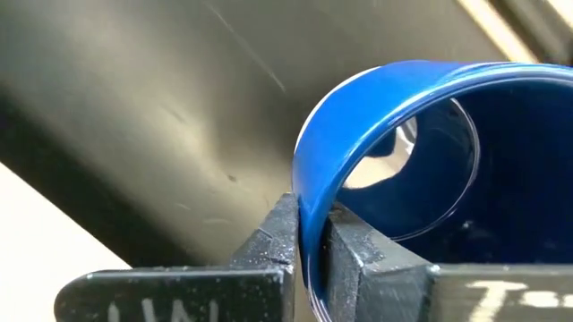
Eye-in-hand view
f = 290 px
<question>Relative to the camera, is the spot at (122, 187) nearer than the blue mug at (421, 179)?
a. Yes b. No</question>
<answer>b.</answer>
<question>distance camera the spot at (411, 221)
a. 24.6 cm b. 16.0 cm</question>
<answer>b.</answer>
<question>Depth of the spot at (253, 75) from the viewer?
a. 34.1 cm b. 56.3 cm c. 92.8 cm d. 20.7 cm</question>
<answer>d.</answer>
